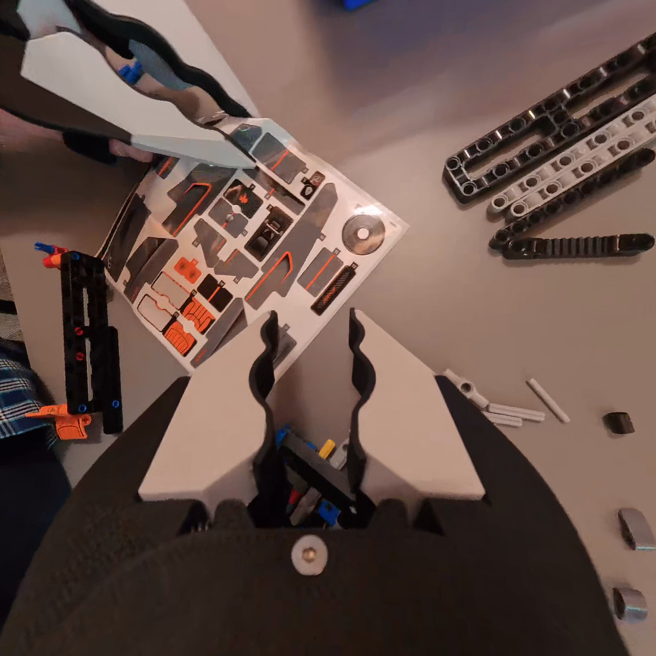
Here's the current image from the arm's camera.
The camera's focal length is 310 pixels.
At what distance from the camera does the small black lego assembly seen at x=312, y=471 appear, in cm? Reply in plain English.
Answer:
From where the picture was taken, the small black lego assembly seen at x=312, y=471 is about 16.1 cm away.
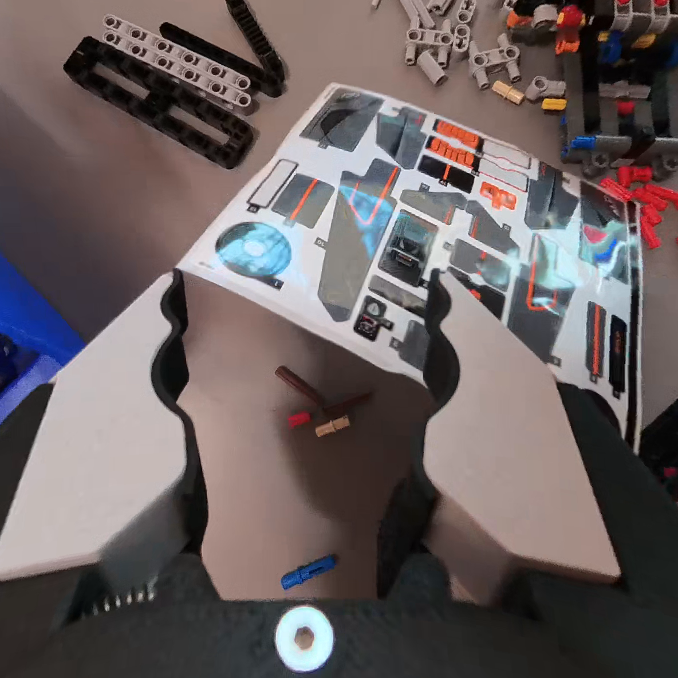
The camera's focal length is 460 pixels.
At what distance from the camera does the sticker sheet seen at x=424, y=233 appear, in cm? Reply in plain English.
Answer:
From where the picture was taken, the sticker sheet seen at x=424, y=233 is about 17.1 cm away.
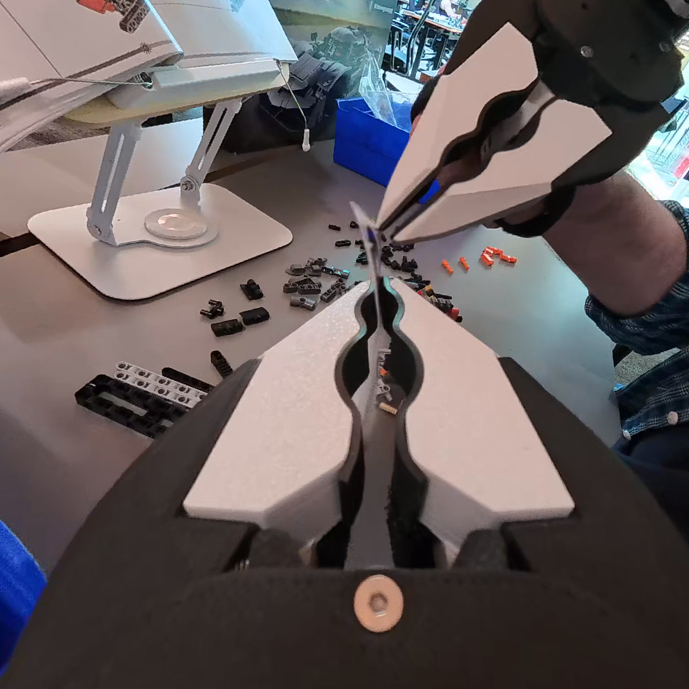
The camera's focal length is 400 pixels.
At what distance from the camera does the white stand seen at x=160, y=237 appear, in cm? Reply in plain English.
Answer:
From where the picture was taken, the white stand seen at x=160, y=237 is about 43.9 cm away.
